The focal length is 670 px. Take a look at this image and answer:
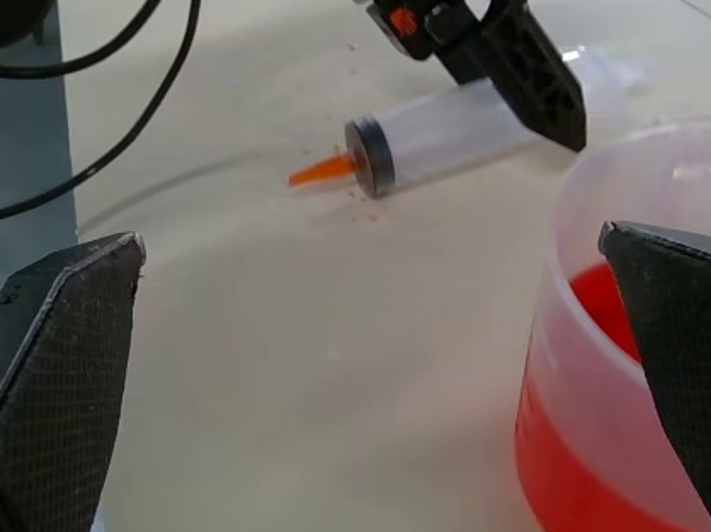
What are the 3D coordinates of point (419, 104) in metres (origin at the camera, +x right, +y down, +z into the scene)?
(0.029, -0.074, 0.305)

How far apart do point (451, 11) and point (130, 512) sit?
8.66 inches

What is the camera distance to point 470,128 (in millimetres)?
306

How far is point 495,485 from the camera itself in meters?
0.211

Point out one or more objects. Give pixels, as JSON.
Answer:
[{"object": "larger cup", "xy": [608, 469]}]

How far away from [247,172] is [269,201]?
0.084 feet

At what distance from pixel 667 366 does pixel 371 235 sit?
0.673ft

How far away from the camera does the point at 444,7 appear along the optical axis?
0.872 ft

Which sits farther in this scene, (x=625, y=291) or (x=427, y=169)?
(x=427, y=169)

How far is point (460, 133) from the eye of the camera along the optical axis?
30.6cm

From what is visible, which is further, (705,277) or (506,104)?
(506,104)

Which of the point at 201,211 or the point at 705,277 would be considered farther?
the point at 201,211

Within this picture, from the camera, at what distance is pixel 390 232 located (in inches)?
11.41

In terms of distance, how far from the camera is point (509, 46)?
0.274 metres

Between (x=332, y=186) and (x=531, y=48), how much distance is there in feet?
0.347

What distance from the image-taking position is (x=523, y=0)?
0.268m

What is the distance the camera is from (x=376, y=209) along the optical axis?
30.1 centimetres

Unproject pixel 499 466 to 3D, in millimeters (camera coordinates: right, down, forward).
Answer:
(44, 62, 215)
